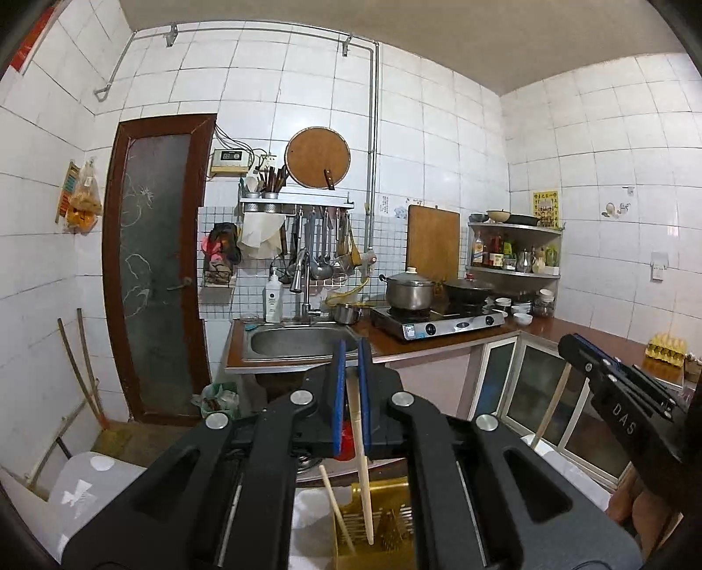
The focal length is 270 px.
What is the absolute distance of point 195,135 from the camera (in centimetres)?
113.8

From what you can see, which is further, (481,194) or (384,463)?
(481,194)

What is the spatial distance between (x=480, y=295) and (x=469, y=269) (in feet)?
1.660

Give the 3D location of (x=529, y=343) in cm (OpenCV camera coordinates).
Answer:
(101.1, 36.6, 126.6)

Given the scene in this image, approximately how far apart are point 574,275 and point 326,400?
207.7 cm

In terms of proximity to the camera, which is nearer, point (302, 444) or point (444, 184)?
point (302, 444)

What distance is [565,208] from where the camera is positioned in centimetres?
146.4

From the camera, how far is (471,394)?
1.287 metres

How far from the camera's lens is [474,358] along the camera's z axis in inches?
50.47

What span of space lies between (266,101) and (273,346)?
1311 millimetres

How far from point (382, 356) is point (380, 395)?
3.197 feet

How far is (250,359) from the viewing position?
897 millimetres

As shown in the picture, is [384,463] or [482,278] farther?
[482,278]

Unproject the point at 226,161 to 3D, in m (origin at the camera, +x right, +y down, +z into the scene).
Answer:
(-0.643, -0.607, 1.193)

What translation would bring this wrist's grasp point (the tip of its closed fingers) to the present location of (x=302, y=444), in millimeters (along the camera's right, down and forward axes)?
(-13, 11, -66)

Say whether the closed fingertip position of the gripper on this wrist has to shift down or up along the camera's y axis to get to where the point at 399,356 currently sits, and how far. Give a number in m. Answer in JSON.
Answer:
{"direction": "down", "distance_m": 0.270}

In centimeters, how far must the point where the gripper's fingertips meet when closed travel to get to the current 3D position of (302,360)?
86.2

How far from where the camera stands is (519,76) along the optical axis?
4.712 feet

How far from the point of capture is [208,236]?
1223 millimetres

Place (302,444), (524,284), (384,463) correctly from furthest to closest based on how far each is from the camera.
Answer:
(524,284), (384,463), (302,444)

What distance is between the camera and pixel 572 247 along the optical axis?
1432mm

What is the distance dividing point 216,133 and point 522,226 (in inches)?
77.21

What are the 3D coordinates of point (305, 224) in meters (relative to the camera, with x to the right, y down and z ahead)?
(-0.238, -0.286, 1.368)

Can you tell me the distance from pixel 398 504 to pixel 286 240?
126.1cm

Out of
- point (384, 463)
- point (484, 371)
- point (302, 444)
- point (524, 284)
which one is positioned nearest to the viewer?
point (302, 444)

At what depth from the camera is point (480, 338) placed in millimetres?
1227

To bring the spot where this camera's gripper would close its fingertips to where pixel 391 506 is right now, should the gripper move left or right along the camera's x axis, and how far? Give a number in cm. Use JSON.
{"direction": "right", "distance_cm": 4.9}
